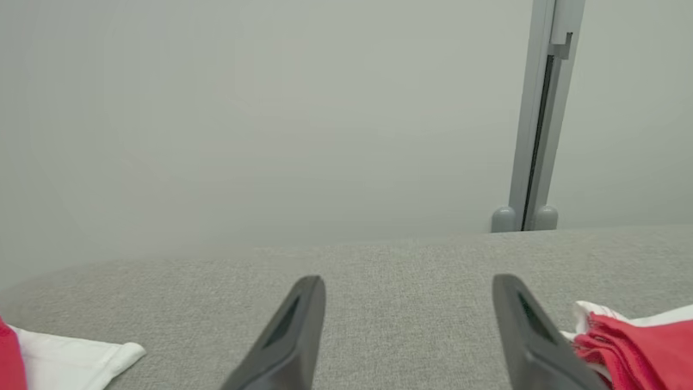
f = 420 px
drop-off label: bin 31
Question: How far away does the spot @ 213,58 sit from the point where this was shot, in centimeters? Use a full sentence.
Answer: Measured from the camera, the spot @ 213,58 is 62.8 cm away.

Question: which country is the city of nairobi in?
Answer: kenya

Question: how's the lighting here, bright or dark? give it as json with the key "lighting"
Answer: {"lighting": "bright"}

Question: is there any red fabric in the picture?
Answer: yes, there is

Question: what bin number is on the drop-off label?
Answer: the drop-off label says bin 31.

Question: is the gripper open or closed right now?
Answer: it's open

